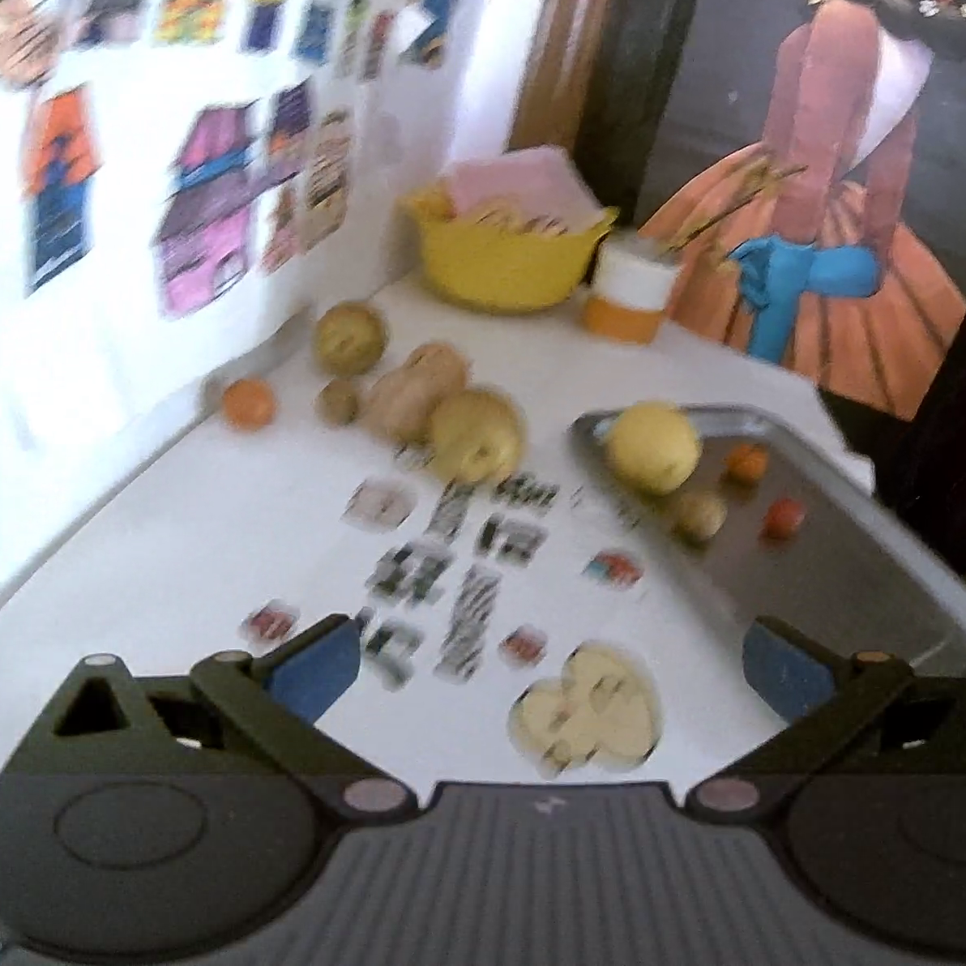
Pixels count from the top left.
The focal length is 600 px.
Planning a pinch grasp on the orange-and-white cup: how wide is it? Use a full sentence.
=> The physical width of the orange-and-white cup comes out to 3.0 in.
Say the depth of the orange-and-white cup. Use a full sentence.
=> Seen from the camera, the orange-and-white cup lies at a depth of 21.5 in.
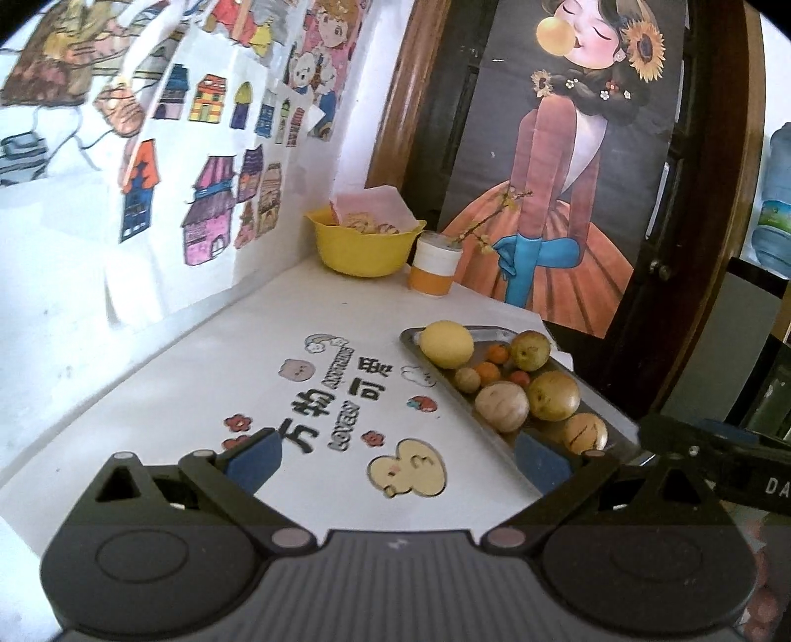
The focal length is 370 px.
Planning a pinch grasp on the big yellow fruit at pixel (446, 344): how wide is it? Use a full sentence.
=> The physical width of the big yellow fruit at pixel (446, 344) comes out to 2.3 in.
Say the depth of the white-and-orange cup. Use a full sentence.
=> Seen from the camera, the white-and-orange cup lies at a depth of 24.1 in.
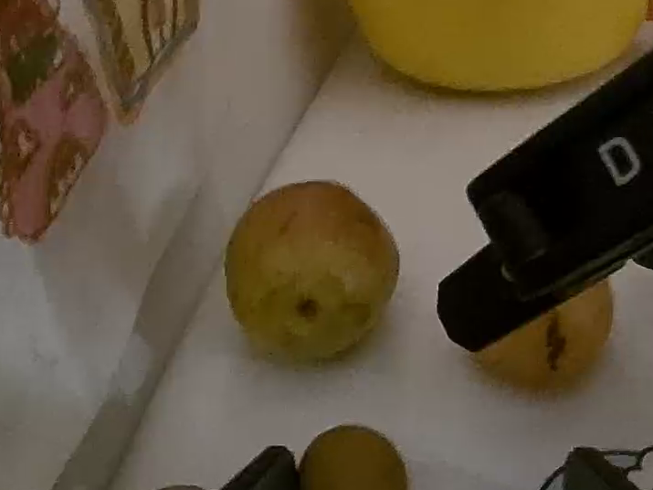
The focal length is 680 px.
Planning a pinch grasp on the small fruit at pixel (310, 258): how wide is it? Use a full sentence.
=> The physical width of the small fruit at pixel (310, 258) comes out to 2.0 in.
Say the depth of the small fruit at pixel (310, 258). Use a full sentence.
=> Seen from the camera, the small fruit at pixel (310, 258) lies at a depth of 7.1 in.
